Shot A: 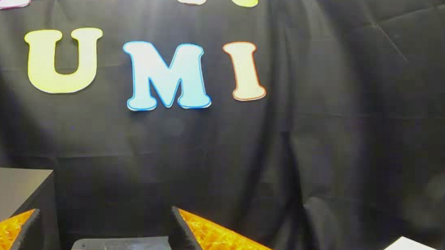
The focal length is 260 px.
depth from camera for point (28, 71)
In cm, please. ~80.6 centimetres
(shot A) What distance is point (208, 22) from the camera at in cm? ~113.0 centimetres
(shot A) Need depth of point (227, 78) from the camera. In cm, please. ~112.9 centimetres
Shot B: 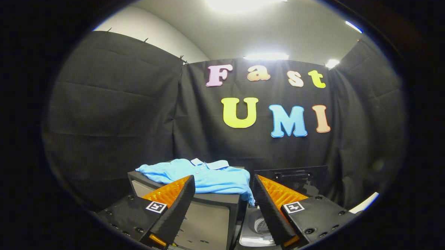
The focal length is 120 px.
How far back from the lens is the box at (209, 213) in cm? ~24.3 centimetres
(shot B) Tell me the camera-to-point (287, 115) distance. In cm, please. ~94.7 centimetres
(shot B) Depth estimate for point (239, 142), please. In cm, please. ~101.1 centimetres
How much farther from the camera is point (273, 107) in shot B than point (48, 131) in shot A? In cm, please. 16.0 centimetres
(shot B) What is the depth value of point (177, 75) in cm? ~114.3 centimetres
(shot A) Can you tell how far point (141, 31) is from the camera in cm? ~101.1 centimetres
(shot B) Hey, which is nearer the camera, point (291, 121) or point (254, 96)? Point (291, 121)
